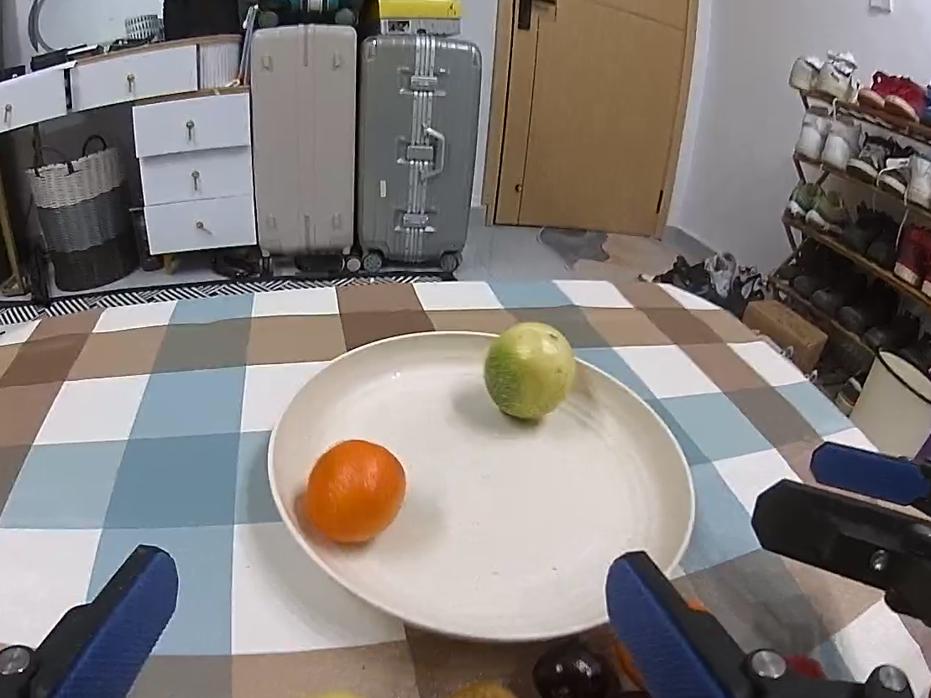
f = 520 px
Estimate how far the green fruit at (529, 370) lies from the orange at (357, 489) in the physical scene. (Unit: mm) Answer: I'd say 133 millimetres.
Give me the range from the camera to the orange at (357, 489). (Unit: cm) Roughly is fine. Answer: Roughly 23 centimetres.
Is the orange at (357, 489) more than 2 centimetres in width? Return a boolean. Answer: True
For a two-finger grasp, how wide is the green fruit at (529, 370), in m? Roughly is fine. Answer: It's about 0.06 metres across.
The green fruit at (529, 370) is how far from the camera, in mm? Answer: Somewhere near 300 millimetres.
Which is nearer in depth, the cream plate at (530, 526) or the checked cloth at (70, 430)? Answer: The cream plate is closer to the camera.
